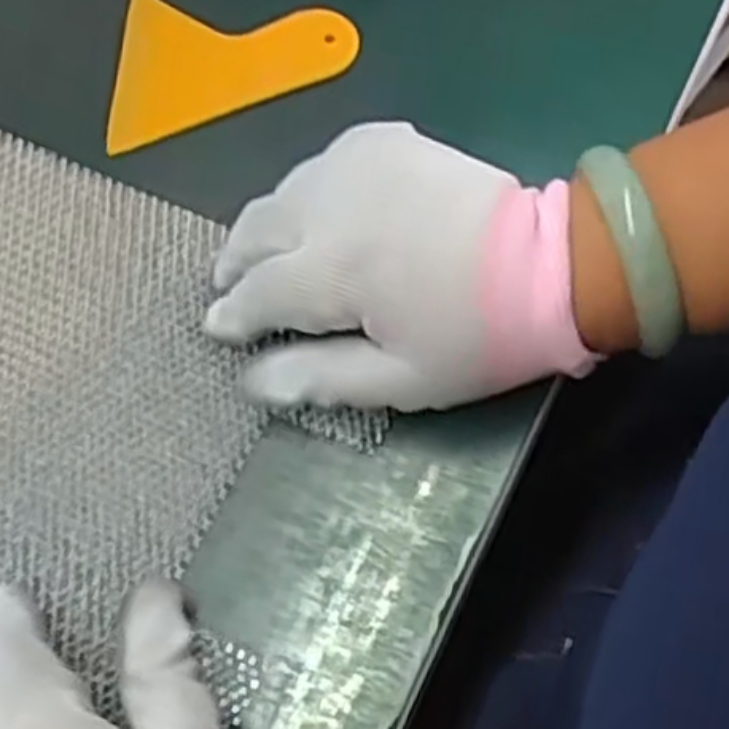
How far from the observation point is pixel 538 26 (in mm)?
508

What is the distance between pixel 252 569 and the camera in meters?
0.356

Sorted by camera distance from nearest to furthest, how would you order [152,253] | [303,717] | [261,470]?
1. [303,717]
2. [261,470]
3. [152,253]

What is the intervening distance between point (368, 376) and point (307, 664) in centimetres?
9.5

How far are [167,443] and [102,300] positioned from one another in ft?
0.216

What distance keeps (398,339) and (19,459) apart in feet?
0.479

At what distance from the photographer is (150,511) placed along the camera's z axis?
369 mm

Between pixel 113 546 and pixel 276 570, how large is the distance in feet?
0.187

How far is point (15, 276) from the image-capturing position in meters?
0.409

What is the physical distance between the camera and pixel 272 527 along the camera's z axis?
1.185ft

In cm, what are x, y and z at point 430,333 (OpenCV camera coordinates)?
(2.1, -1.0, 33.5)

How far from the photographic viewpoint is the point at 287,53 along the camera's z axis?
455 millimetres

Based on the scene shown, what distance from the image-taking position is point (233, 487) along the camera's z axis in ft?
1.210

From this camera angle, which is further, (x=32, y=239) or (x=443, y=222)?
(x=32, y=239)

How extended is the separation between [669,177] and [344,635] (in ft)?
0.591

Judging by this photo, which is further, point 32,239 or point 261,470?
point 32,239

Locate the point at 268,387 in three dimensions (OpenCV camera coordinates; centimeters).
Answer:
(-3.3, 0.8, 36.1)

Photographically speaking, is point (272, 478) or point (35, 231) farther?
point (35, 231)

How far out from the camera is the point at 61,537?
0.369 metres

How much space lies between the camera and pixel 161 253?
1.346 ft

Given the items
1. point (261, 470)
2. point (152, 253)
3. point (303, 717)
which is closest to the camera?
point (303, 717)

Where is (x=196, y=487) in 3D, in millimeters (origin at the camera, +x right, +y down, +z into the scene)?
(-58, 43, 370)

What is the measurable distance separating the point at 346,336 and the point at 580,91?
24.1 centimetres
